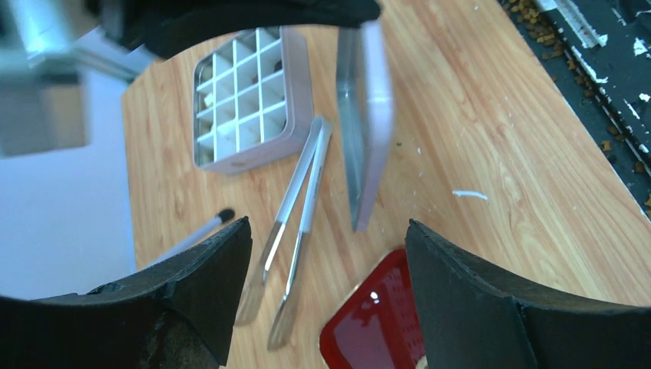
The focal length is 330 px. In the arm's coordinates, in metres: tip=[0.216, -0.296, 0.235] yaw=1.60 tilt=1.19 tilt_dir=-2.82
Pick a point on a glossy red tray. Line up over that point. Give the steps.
Glossy red tray: at (371, 336)
Going straight down, the gripper lands at: (457, 243)
Offset right in the picture ≈ -0.093 m
Offset up in the picture ≈ -0.097 m
Picture right, in the arm's axes = (cos(yaw), sin(yaw)) = (cos(1.60), sin(1.60)) = (-0.029, 1.000)
Picture up, in the arm's axes = (-sin(yaw), cos(yaw)) = (-1.000, -0.029)
Move = offset right · picture right + offset up · picture up = -0.093 · (-0.029, 1.000) + (-0.097) · (-1.000, -0.029) = (0.100, -0.090) m
New position = tip + move = (0.216, -0.296) + (0.100, -0.090) = (0.316, -0.386) m
Distance to move = √(0.100² + (-0.090)²) = 0.135 m
Lined up before moving (within 0.02 m)? 0.135 ≥ 0.02, so no
